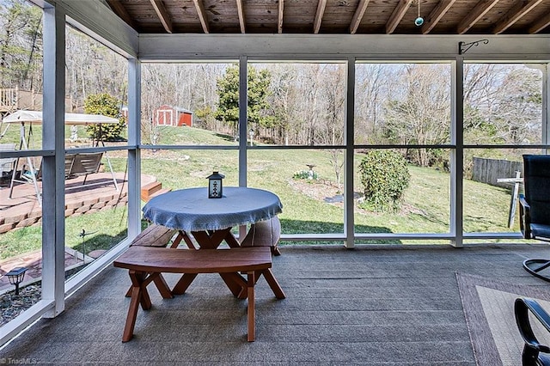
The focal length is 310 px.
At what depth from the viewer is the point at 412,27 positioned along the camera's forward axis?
12.7ft

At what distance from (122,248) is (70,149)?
1.48m

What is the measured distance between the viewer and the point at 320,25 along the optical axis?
380 cm

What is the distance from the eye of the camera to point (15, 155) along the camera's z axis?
201cm

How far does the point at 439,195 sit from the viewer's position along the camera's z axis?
412 cm

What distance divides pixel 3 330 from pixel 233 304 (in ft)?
4.94

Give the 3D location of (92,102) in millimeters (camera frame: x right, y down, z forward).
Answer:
(-1867, -821, 3182)

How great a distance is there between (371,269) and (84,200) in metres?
3.00

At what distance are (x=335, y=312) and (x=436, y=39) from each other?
3.51 metres

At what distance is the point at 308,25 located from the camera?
3.82 metres

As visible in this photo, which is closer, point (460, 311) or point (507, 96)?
point (460, 311)

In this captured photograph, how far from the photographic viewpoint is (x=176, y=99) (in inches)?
158

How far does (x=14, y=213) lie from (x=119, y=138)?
1.70 metres

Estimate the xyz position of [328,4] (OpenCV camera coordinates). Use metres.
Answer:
(0.61, -2.02, 3.53)

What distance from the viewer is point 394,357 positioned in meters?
1.90

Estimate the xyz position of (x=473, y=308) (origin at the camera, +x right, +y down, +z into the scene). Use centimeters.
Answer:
(158, 100, 247)

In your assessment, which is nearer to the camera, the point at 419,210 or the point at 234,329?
the point at 234,329

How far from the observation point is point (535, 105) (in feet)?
13.3

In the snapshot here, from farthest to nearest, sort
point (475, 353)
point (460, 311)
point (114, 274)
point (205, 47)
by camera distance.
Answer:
point (205, 47)
point (114, 274)
point (460, 311)
point (475, 353)

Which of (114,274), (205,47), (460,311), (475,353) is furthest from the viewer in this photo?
(205,47)

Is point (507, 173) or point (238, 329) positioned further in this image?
point (507, 173)

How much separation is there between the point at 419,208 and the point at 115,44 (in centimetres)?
415

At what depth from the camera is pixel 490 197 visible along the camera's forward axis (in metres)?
4.13
